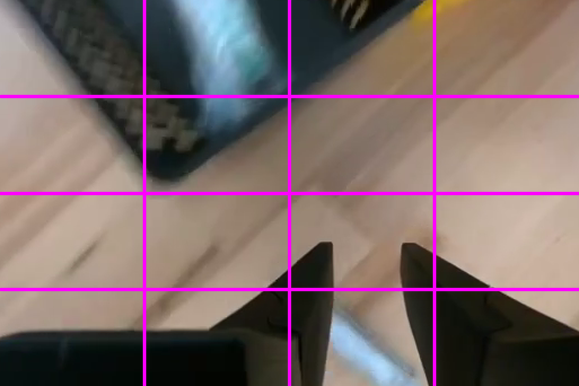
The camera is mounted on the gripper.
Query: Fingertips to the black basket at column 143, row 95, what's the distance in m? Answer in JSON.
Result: {"answer_m": 0.106}
